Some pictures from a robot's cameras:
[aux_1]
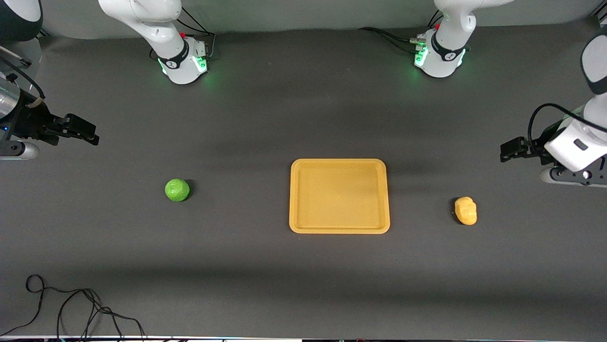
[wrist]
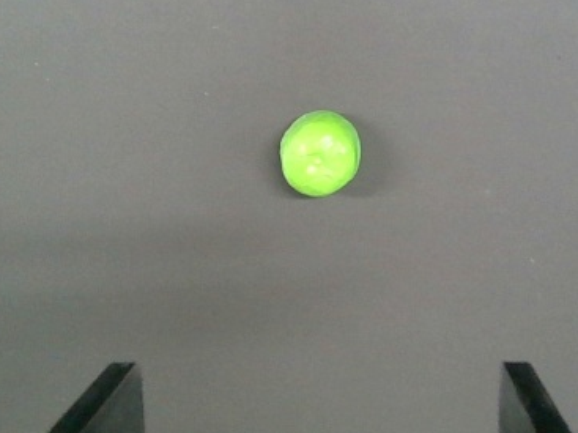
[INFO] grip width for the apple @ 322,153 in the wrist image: 7.3 cm
